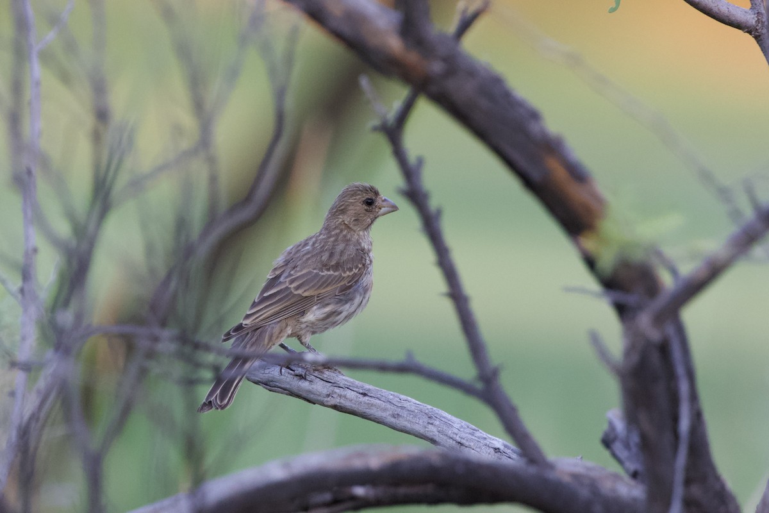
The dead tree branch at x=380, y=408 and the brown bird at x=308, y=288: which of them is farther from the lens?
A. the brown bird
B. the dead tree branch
A

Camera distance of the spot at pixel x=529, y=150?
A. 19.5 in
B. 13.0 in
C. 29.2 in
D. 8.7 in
B

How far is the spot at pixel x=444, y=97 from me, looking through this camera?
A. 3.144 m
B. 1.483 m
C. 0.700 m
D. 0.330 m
D

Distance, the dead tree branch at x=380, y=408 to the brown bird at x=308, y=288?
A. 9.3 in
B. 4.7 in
B

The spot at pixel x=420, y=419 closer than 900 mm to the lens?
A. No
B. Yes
B

